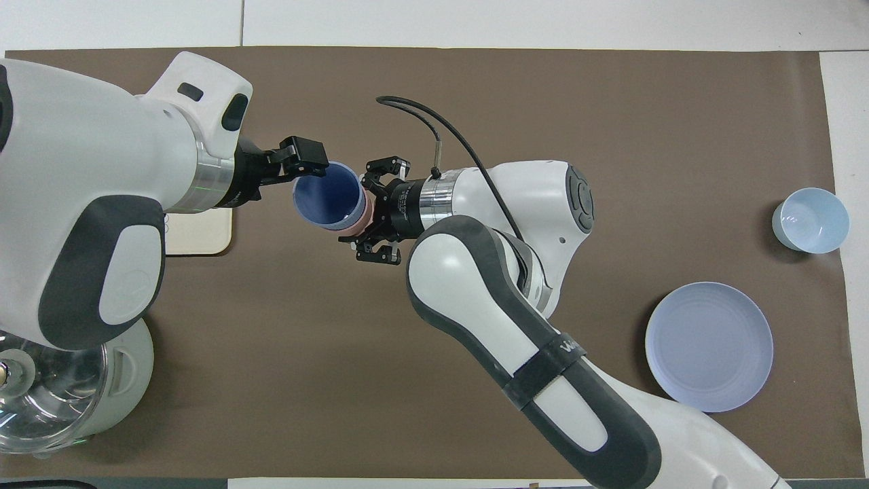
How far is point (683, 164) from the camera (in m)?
0.877
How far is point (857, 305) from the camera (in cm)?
84.5
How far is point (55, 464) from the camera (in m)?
0.809
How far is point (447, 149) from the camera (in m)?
0.881
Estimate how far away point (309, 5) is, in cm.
91.6
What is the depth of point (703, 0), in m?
0.913
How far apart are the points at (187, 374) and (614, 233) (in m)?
0.809
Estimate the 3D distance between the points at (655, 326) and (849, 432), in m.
0.378
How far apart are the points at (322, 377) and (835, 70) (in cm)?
113.1
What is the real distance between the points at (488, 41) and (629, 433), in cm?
79.5
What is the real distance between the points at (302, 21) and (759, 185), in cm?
93.0
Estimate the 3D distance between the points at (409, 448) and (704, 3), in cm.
101.6
